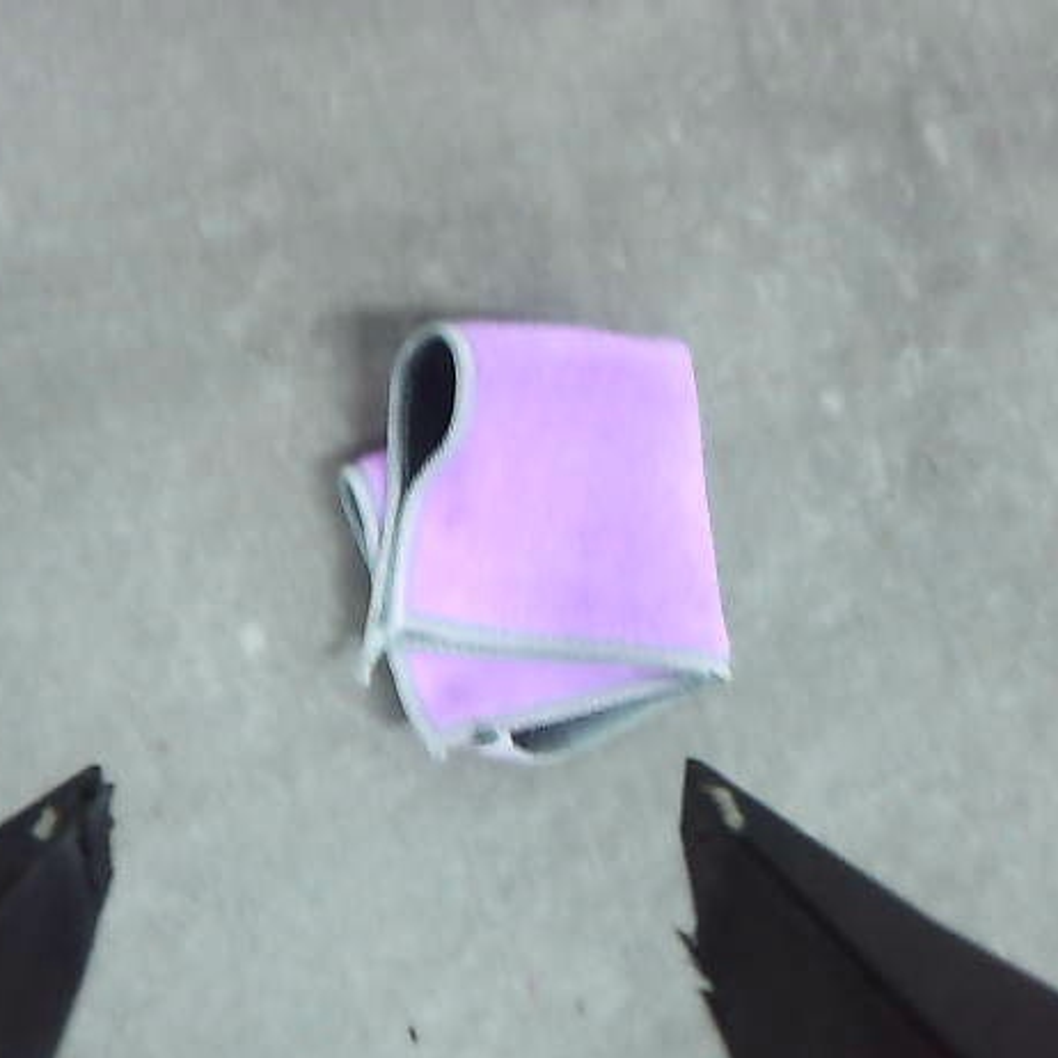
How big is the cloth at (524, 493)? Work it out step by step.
Actual size ≈ 14.4 cm
Endpoints: (503, 325), (557, 754)
Size in the image = √((557 − 503)² + (754 − 325)²) = 432 px
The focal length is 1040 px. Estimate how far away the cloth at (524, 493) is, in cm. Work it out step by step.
Depth = focal length × actual size / size in the image = 1040 × 14.4 / 432 = 34.7 cm
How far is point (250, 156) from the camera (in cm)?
35.7
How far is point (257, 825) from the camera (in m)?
0.333
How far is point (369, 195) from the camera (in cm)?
37.0
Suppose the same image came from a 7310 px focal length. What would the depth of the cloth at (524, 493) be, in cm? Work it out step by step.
Depth = focal length × actual size / size in the image = 7310 × 14.4 / 432 = 243.7 cm
